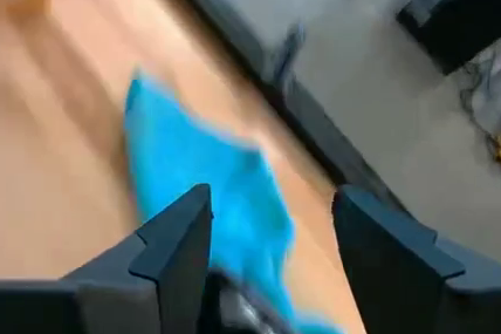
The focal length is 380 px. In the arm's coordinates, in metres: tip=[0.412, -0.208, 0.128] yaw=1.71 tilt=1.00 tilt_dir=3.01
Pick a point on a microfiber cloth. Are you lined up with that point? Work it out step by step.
Microfiber cloth: pixel (183, 156)
Spot straight below the gripper: (172, 295)
Error right in the picture ≈ -0.006 m, ignoring height (the point only appears right of the landing spot because of the viewpoint)
Error up in the picture ≈ 0.080 m
Picture right, in the arm's axes = (cos(yaw), sin(yaw)) = (cos(1.71), sin(1.71)) = (-0.139, 0.990)
Picture up, in the arm's axes = (-sin(yaw), cos(yaw)) = (-0.990, -0.139)
Move = error right × picture right + error up × picture up = -0.006 × (-0.139, 0.990) + 0.080 × (-0.990, -0.139) = (-0.078, -0.017) m
New position = tip + move = (0.412, -0.208) + (-0.078, -0.017) = (0.334, -0.225) m
Distance to move = √((-0.078)² + (-0.017)²) = 0.080 m
Lined up (within 0.02 m)? 0.080 ≥ 0.02, so no
